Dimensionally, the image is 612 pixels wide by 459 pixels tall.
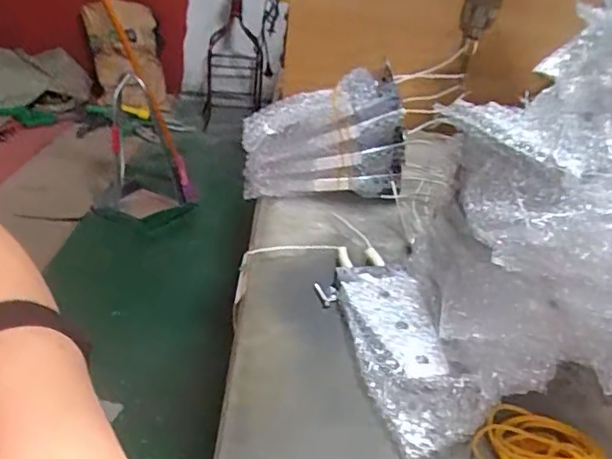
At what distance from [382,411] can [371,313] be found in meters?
0.08

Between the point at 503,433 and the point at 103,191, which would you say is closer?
the point at 503,433

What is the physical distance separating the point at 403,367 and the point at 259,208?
0.797 ft

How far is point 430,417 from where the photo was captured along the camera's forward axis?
0.32m

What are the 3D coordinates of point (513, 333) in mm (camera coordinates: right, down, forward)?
(125, 63, 337)

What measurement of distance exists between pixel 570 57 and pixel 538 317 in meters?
0.18

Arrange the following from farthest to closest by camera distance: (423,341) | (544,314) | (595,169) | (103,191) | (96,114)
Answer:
(96,114) → (103,191) → (423,341) → (544,314) → (595,169)

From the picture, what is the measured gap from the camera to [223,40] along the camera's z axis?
280.0cm

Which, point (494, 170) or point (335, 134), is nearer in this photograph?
point (494, 170)

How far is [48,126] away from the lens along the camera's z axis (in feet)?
8.35

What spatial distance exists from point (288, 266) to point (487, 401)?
20.0 centimetres

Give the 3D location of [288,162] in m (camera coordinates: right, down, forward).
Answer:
(-0.018, -0.069, 0.583)

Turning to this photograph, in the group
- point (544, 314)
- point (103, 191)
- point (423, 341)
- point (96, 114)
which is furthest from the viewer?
point (96, 114)

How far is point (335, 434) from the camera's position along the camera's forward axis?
0.32 meters

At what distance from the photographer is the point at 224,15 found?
2.63 m

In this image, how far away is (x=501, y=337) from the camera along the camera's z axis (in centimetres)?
33.7

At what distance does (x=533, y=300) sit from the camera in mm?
329

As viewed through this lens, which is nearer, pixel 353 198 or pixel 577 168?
pixel 577 168

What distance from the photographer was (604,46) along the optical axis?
35.0 centimetres

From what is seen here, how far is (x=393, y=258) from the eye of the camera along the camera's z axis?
49.6 centimetres

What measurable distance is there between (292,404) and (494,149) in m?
0.20

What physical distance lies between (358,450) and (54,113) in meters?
2.69

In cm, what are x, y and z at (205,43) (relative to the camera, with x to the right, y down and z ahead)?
(-49.9, -92.3, 279.9)
